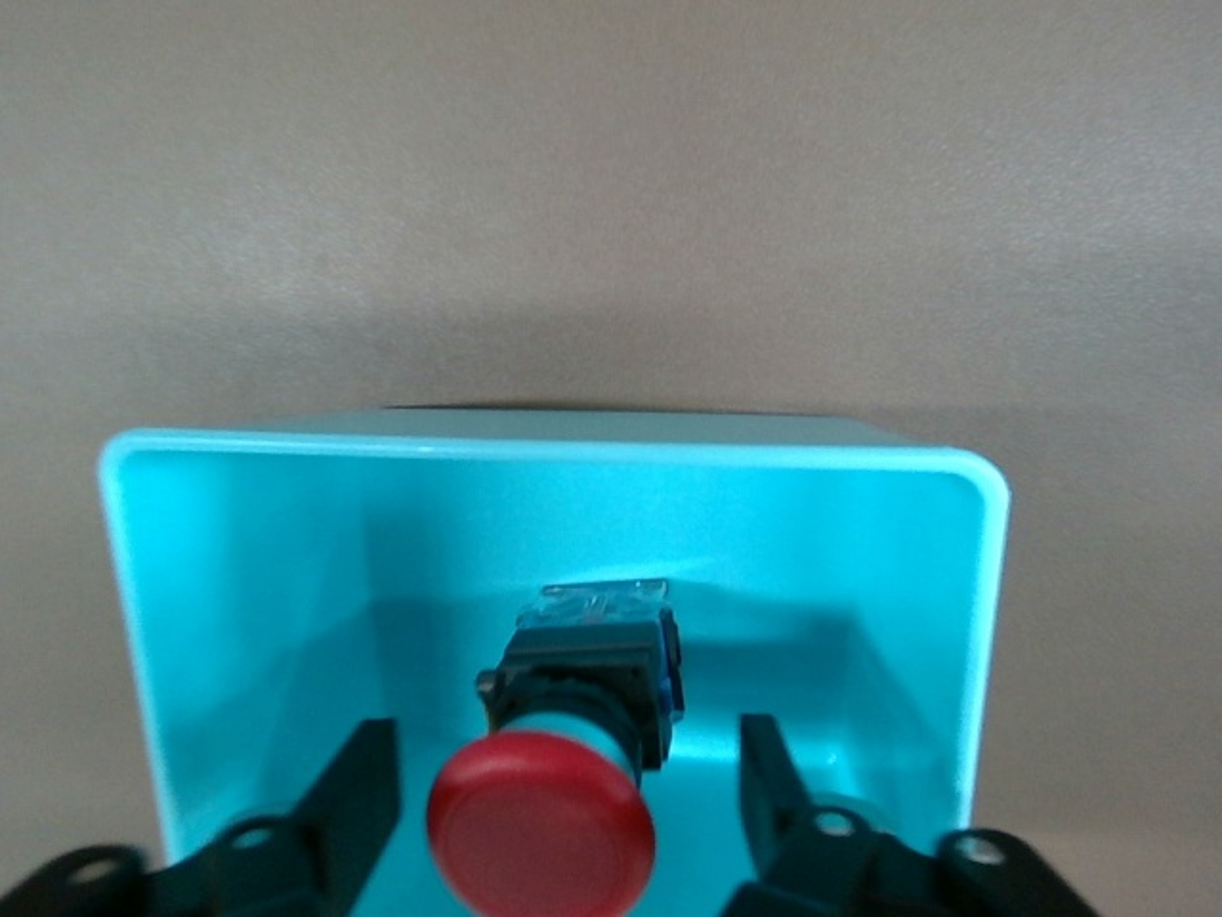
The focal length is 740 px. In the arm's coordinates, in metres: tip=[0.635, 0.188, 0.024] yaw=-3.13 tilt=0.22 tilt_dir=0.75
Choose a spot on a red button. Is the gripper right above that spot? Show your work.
Red button: pixel (545, 824)
Where the gripper would land: (598, 674)
Gap right in the picture ≈ 0.008 m (as if seen from straight overhead; perspective puts the point's pixel left of the landing spot)
Gap up in the picture ≈ 0.019 m (as if seen from straight overhead; perspective puts the point's pixel below the landing spot)
Picture right, in the arm's axes = (cos(yaw), sin(yaw)) = (cos(-3.13), sin(-3.13)) = (-1.000, -0.012)
Picture up, in the arm's axes = (-sin(yaw), cos(yaw)) = (0.012, -1.000)
Move = gap right * picture right + gap up * picture up = 0.008 * (-1.000, -0.012) + 0.019 * (0.012, -1.000) = (-0.008, -0.019) m
Target = tip + move = (0.635, 0.188) + (-0.008, -0.019) = (0.627, 0.169) m
Distance to move = sqrt((-0.008)^2 + (-0.019)^2) = 0.021 m
Lined up (within 0.02 m)? 0.021 >= 0.02, so no
